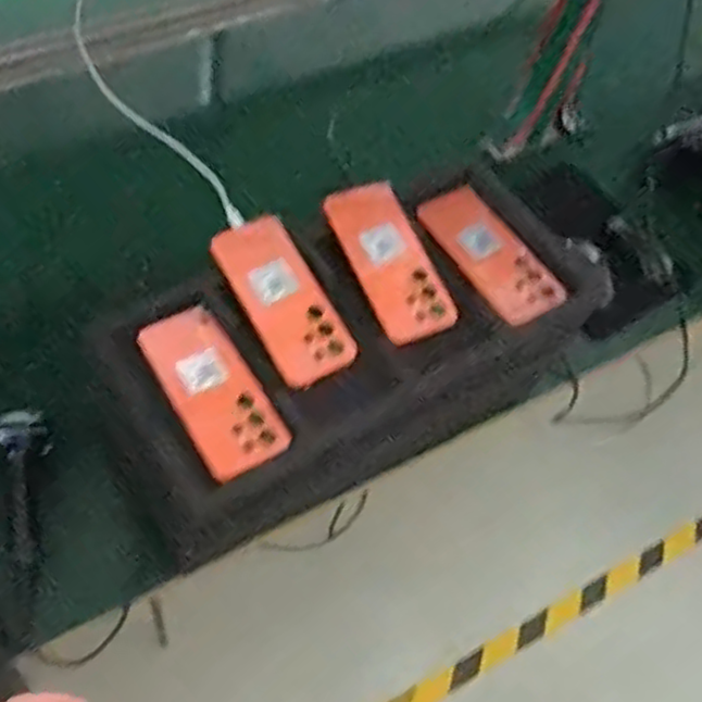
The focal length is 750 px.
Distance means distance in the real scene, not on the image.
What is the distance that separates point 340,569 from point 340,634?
12.9 cm

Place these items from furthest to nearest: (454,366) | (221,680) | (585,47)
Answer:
(221,680)
(585,47)
(454,366)

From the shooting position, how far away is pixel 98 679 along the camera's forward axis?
1.416 metres

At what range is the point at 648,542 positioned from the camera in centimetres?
180.2

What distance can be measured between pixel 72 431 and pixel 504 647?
1.182 metres

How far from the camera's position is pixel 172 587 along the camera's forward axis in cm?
152.2

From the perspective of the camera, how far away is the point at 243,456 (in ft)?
2.195

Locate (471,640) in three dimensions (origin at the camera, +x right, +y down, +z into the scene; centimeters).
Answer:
(24.0, 60.4, 158.7)

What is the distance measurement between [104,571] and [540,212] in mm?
867

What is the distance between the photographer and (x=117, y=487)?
77.7cm

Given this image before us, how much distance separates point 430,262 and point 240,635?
40.40 inches

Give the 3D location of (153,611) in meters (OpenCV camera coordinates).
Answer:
(-0.411, 0.547, 1.489)

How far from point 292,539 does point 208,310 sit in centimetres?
94.8

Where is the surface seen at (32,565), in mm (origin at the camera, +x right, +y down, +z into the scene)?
(-331, 225, 723)

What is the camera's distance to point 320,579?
1.568 m

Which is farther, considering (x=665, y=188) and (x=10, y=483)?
(x=665, y=188)

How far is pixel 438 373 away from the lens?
803 mm

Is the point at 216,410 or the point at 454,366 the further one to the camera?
the point at 454,366

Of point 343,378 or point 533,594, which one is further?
point 533,594

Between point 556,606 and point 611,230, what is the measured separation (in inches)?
34.97

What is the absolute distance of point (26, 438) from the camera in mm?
760

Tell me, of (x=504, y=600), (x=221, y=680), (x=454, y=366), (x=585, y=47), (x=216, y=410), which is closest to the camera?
(x=216, y=410)

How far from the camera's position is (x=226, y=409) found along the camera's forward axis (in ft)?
2.287
